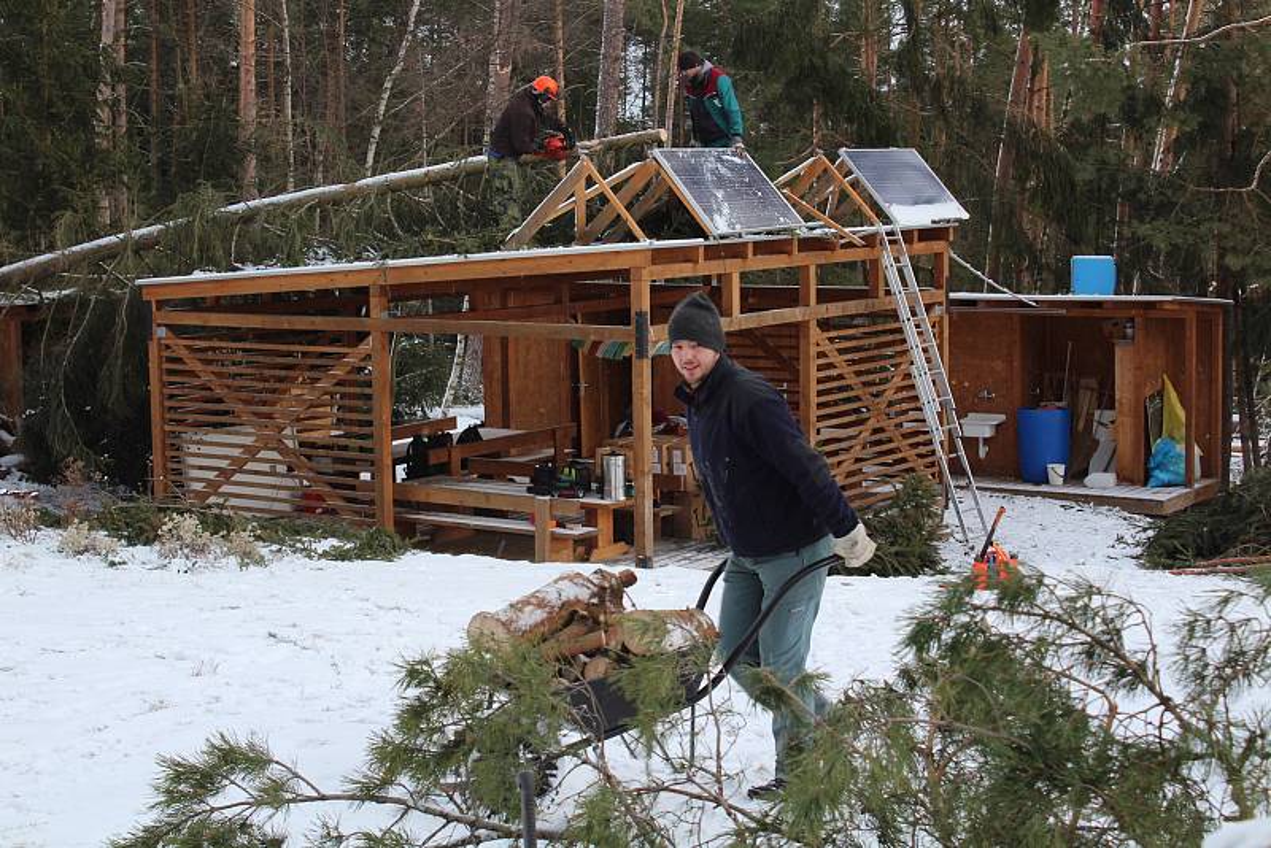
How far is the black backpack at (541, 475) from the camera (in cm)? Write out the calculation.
Edges: (543, 459), (543, 496)
Real size ~ 30.7 cm
Size in the image = 496 - 459 = 37 px
Focal length ~ 1540 px
Depth = focal length * real size / size in the image = 1540 * 30.7 / 37 = 1277.8 cm
